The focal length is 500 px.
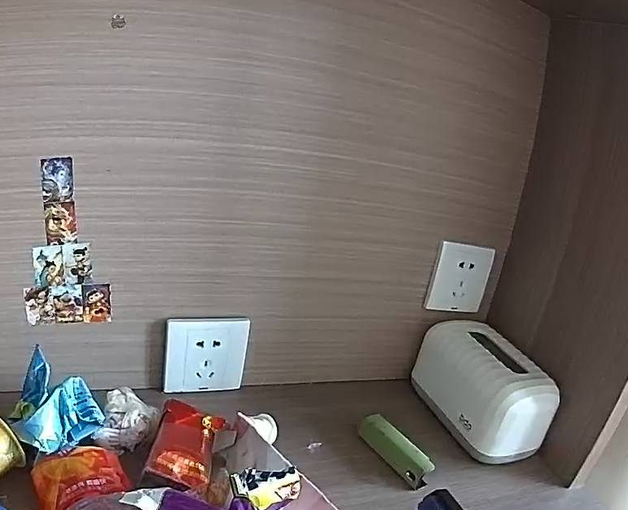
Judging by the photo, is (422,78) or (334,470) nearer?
(334,470)

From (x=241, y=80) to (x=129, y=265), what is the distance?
0.200m

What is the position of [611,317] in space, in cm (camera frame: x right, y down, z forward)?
(31.4, 4.5, 45.7)

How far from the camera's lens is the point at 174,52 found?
399mm

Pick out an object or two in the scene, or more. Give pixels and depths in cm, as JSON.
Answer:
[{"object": "white wall socket", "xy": [207, 355], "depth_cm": 49.8}, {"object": "red packet", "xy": [188, 453], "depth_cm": 36.7}, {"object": "crumpled blue foil wrapper", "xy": [56, 408], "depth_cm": 34.5}, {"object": "orange snack bag", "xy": [81, 477], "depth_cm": 30.1}]

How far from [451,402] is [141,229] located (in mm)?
372

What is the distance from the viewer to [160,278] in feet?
1.519

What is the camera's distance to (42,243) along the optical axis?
0.407 meters

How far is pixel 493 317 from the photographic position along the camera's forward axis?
0.623 metres

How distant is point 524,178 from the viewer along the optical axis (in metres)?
0.584

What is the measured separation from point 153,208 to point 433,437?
37.3cm

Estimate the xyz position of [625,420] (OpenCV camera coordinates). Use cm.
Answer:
(47.1, 20.5, 60.4)

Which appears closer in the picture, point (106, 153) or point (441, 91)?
point (106, 153)

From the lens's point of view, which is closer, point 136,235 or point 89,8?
point 89,8

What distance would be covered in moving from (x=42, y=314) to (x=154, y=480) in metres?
0.203

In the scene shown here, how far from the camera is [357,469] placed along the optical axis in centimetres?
44.0

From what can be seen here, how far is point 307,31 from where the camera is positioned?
1.428 feet

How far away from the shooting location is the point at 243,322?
50.4cm
